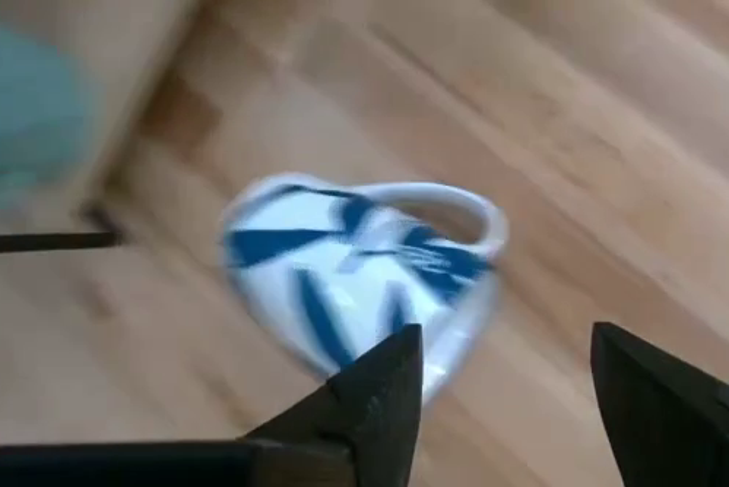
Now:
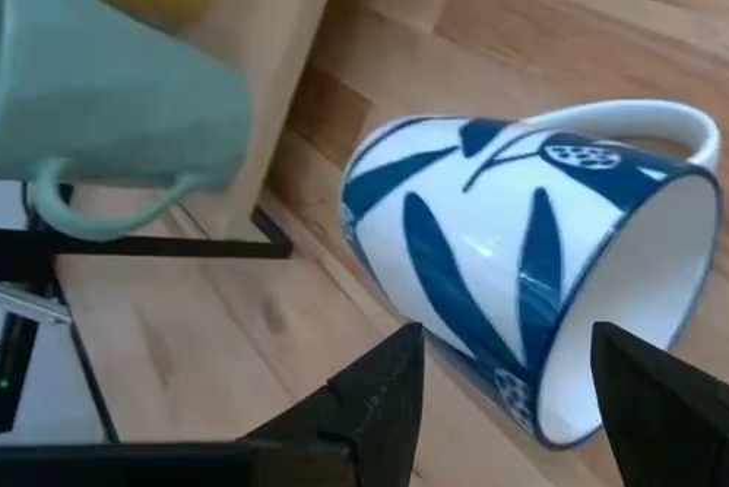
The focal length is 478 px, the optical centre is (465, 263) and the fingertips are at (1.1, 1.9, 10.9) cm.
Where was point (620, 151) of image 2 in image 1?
[449, 254]
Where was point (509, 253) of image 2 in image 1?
[372, 324]
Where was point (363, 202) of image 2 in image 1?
[252, 253]
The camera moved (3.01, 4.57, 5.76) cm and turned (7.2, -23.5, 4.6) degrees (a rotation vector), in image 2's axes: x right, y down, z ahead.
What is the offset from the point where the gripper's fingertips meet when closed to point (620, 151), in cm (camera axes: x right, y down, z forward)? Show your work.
In image 1: (449, 254)
Lens distortion: small
With the camera's turn undone = (449, 254) rotated by (-7.2, 23.5, -4.6) degrees = (656, 310)
Disparity in y = 310 - 151 = 159 px
Pixels from centre = 310 - 263 = 47 px
Depth = (focal length × move down - pixels from centre × move ahead) / disparity = (478 × 4.57 - 47 × 5.76) / 159 = (2184.46 - 270.72) / 159 = 1913.74 / 159 = 12.0 cm
Right of the camera = (x - centre x) × depth / focal length = (620 - 465) × 12.0 / 478 = 3.9 cm
Down from the camera = (y - centre y) × depth / focal length = (151 - 263) × 12.0 / 478 = -2.8 cm
From the fingertips = (right, down, depth) - fingertips = (3.9, -2.8, 12.0) - (1.1, 1.9, 10.9) = (2.8, -4.7, 1.1) cm
Between the fingers? no
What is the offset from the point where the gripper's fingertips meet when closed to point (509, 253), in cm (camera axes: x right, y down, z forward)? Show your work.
In image 1: (372, 324)
Lens distortion: small
With the camera's turn undone = (372, 324) rotated by (-7.2, 23.5, -4.6) degrees = (579, 387)
Disparity in y = 387 - 253 = 134 px
Pixels from centre = 387 - 263 = 124 px
Depth = (focal length × move down - pixels from centre × move ahead) / disparity = (478 × 4.57 - 124 × 5.76) / 134 = (2184.46 - 714.24) / 134 = 1470.22 / 134 = 11.0 cm
Right of the camera = (x - centre x) × depth / focal length = (509 - 465) × 11.0 / 478 = 1.0 cm
Down from the camera = (y - centre y) × depth / focal length = (253 - 263) × 11.0 / 478 = -0.2 cm
From the fingertips = (right, down, depth) - fingertips = (1.0, -0.2, 11.0) - (1.1, 1.9, 10.9) = (-0.1, -2.1, 0.1) cm
Between the fingers? no
